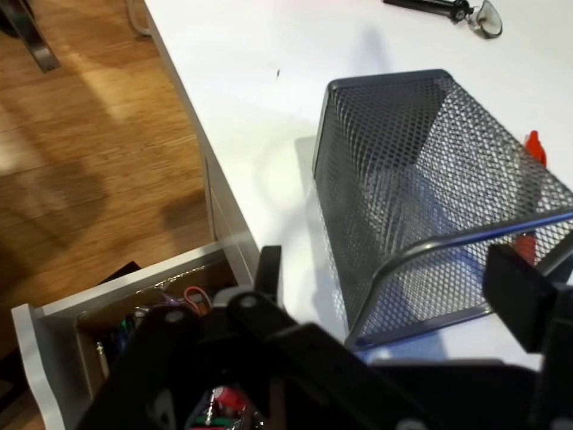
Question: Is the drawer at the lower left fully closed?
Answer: No, it is pulled open.

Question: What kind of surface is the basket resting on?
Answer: It is resting on a smooth white tabletop.

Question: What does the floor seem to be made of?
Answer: The floor seems to be made of wood.

Question: From the camera, how far is the spot at (x=85, y=186)? (Unit: inches) Round it.
Answer: 43

Question: Depth to the basket at (x=396, y=143), please. (Unit: inches) Round it.
Answer: 9

Question: How much farther into the scene does the spot at (x=82, y=143) lie than the spot at (x=219, y=255)? (Unit: inches) Round it.
Answer: 24

Question: How far away from the viewer does the spot at (x=327, y=131) sit? (Unit: inches) Round it.
Answer: 9

